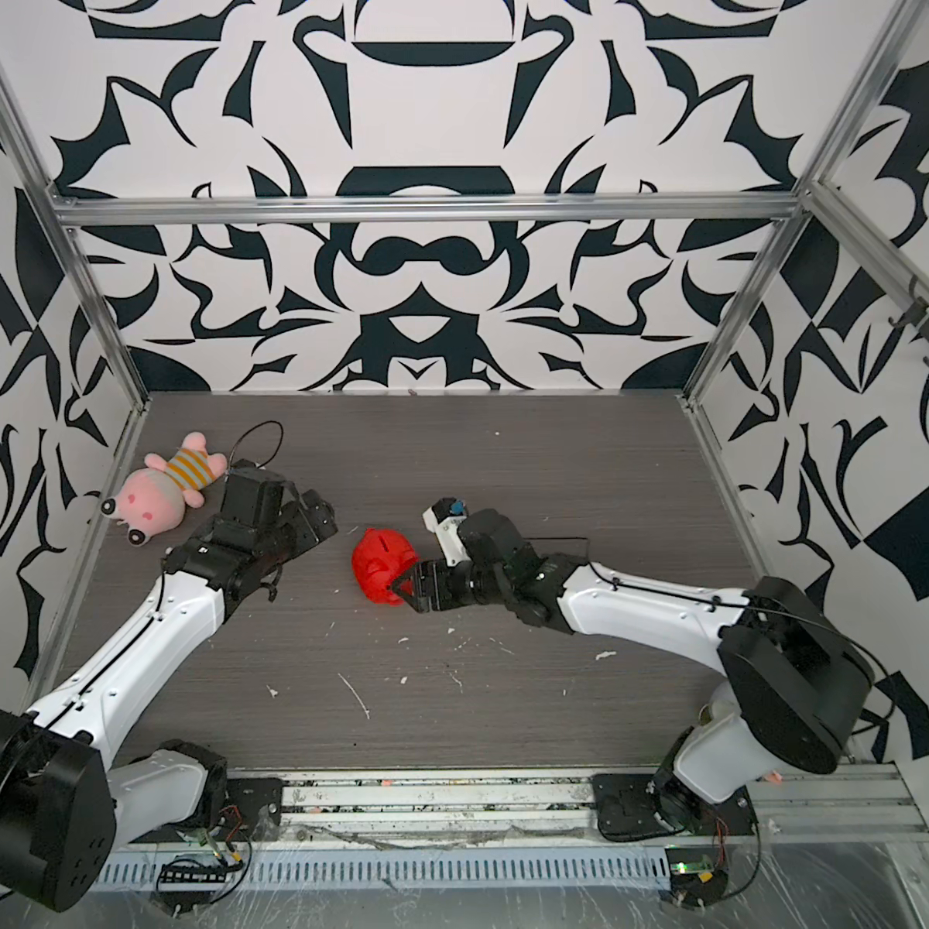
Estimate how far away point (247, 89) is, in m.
0.823
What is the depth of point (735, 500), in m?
1.119
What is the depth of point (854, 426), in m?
0.855
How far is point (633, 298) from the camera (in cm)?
110.7
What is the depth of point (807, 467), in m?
0.947
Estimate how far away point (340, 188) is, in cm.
94.0
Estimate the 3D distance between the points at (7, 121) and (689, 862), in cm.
133.4
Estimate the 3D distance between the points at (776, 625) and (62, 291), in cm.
111.4
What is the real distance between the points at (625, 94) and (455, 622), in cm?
80.9
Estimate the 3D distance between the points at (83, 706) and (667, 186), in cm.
104.3
